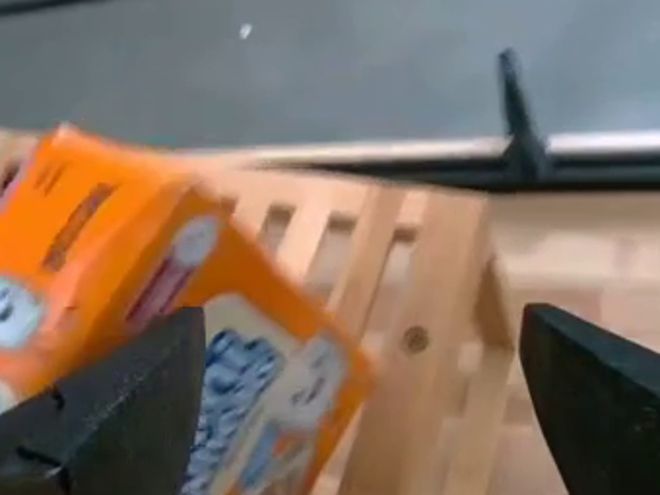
The distance from the camera to the orange box at (98, 329) is 101 millimeters.
The estimated depth of the spot at (472, 478) from the camera is 342 millimeters.
The distance from the camera to the spot at (383, 92) is 1570 millimeters.
For the spot at (480, 237) versus the spot at (367, 20), the deeper object is the spot at (367, 20).
